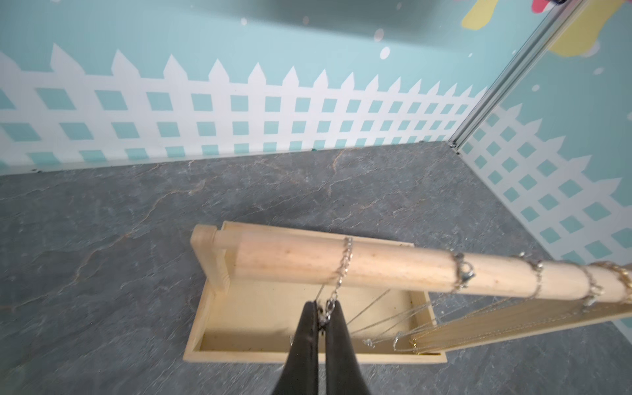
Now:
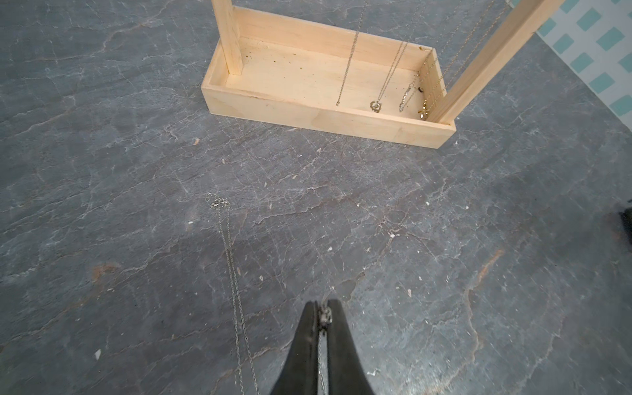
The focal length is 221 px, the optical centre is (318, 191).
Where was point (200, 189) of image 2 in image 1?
out of view
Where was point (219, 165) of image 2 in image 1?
out of view
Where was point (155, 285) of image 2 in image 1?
out of view
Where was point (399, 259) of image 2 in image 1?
out of view
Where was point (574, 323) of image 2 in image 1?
out of view
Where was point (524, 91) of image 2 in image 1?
hidden
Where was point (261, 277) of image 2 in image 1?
out of view
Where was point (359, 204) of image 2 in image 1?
out of view
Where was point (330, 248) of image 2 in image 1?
out of view
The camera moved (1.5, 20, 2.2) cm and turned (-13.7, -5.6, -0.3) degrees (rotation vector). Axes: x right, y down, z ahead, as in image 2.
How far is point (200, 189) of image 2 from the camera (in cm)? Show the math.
Same point in image 1: out of view, so can't triangulate
Depth by eye ~ 23.0 cm
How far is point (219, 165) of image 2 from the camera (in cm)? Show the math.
Same point in image 1: out of view, so can't triangulate
Depth by eye ~ 24.4 cm
